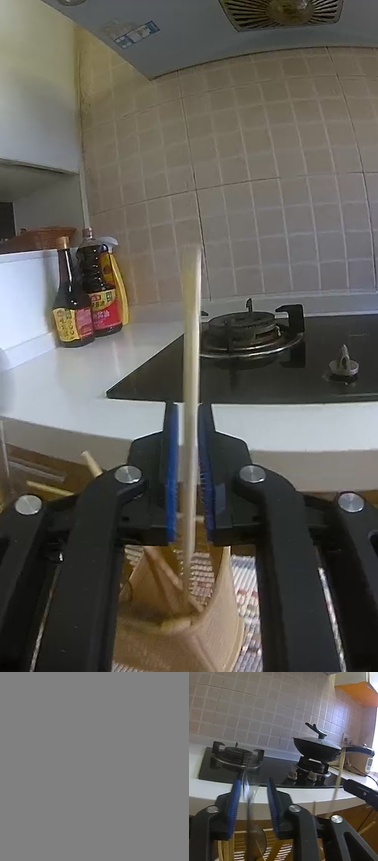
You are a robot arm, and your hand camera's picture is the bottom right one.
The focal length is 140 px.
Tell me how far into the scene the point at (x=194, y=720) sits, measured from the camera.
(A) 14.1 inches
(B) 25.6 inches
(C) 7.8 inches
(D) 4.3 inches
(B)
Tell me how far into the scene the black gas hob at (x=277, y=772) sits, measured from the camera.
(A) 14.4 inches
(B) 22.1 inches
(B)
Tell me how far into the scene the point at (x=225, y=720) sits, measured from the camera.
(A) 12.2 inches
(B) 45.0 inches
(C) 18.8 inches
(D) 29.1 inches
(D)
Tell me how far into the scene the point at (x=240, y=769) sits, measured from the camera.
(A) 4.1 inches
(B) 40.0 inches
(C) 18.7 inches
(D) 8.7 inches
(C)
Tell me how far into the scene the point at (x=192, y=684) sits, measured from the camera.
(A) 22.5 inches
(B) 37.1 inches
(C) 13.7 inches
(A)
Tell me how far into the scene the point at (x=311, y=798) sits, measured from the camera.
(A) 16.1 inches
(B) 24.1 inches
(A)
